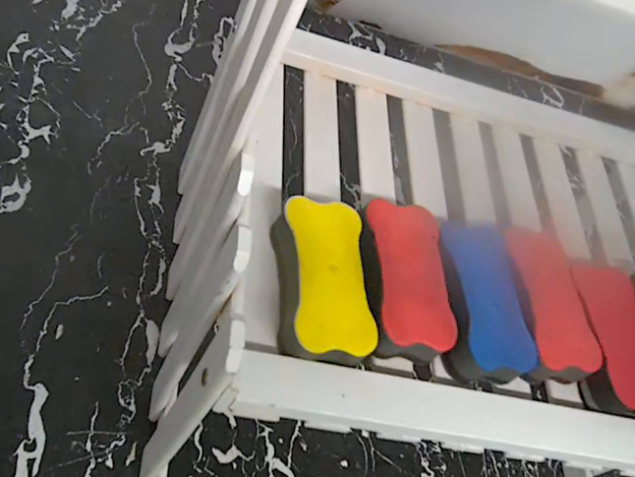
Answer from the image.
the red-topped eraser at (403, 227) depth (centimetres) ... 31.1
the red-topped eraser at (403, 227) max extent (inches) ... 2.8
